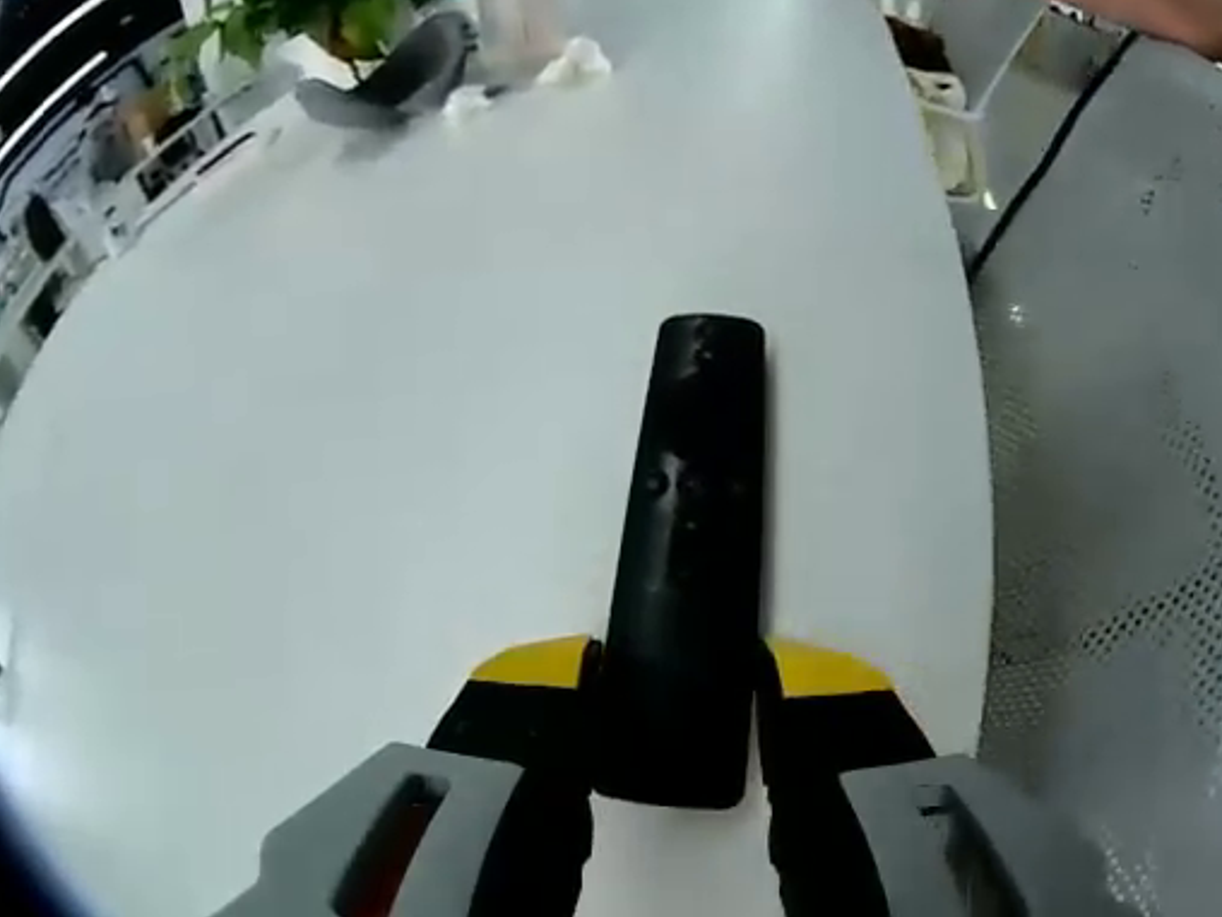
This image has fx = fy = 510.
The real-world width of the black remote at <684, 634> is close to 3 centimeters.
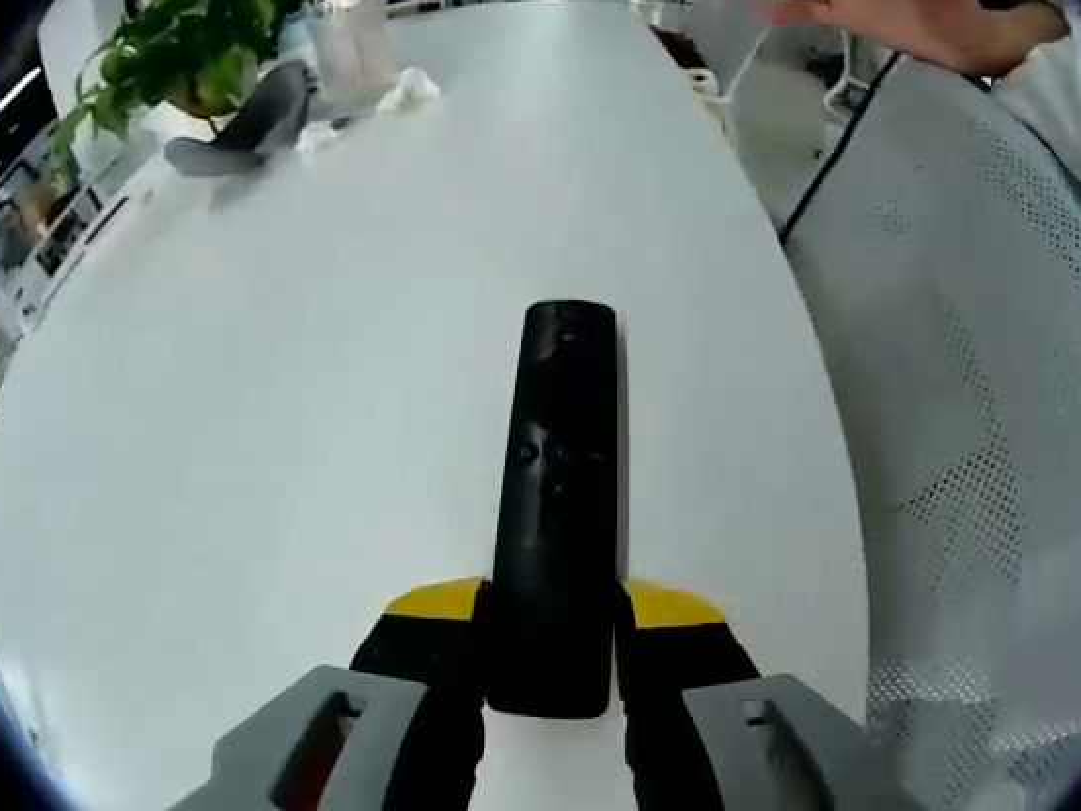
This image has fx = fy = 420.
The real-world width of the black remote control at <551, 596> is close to 3 centimeters.
